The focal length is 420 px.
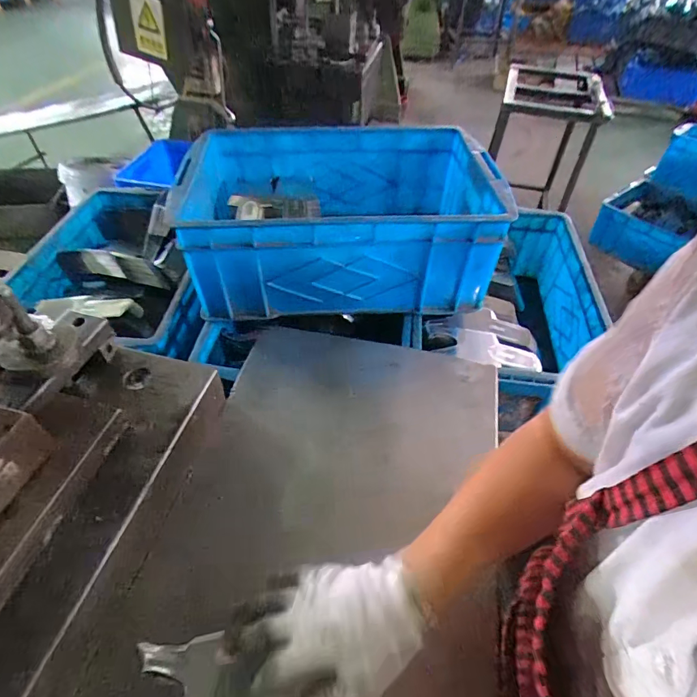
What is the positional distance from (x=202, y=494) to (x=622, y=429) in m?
0.398

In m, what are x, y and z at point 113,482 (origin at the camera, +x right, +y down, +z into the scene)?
(-0.225, 0.129, 0.403)

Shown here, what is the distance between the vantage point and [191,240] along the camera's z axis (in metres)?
0.532

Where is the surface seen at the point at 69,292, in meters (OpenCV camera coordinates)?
(-0.532, -0.107, 0.801)

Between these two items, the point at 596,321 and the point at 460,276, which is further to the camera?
the point at 596,321

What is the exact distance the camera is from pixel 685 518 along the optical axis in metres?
0.189

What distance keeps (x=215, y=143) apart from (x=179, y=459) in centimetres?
52.2

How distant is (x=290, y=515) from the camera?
0.457 m

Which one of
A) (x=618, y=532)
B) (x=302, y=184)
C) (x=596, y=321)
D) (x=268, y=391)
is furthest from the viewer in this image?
(x=302, y=184)

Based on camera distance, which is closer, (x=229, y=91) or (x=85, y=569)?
(x=85, y=569)

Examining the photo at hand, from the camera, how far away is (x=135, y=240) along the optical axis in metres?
0.921

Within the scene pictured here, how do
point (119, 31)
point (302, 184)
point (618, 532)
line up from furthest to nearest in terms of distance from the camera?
point (119, 31) > point (302, 184) > point (618, 532)

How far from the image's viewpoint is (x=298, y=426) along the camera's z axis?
0.541m

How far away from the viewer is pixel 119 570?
39.9cm

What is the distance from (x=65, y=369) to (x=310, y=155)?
1.707 feet

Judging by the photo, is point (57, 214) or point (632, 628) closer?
point (632, 628)

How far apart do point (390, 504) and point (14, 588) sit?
339 millimetres

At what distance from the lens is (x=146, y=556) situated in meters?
0.412

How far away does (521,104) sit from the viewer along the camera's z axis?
1502mm

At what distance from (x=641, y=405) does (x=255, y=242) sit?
1.490ft

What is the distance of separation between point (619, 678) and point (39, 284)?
93.6cm

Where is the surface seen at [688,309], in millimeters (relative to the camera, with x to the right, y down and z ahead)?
(165, -19, 203)

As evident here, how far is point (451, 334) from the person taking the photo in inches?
26.15
